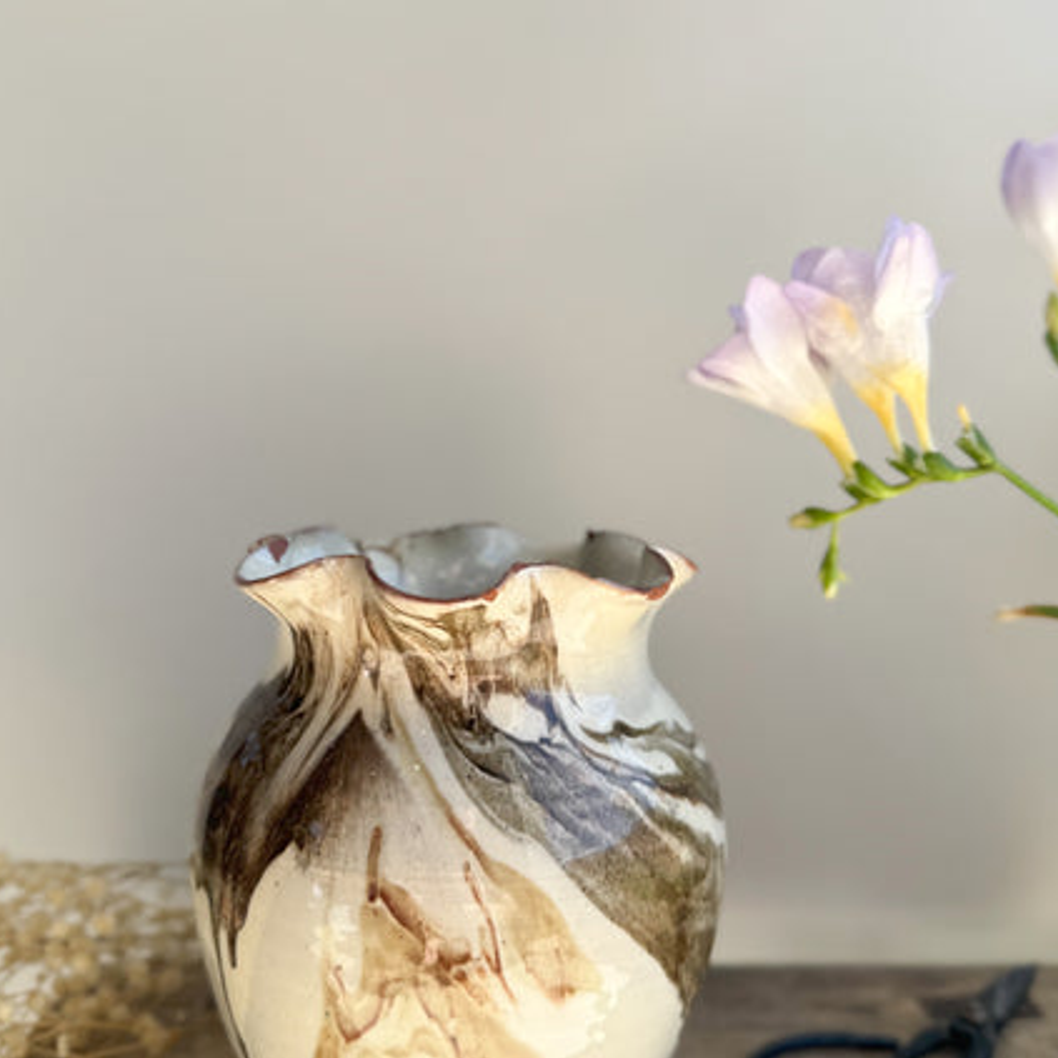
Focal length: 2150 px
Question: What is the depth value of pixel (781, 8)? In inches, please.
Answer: 26.3

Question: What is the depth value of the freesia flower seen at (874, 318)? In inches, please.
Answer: 21.3

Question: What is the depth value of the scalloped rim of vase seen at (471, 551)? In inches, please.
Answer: 24.2

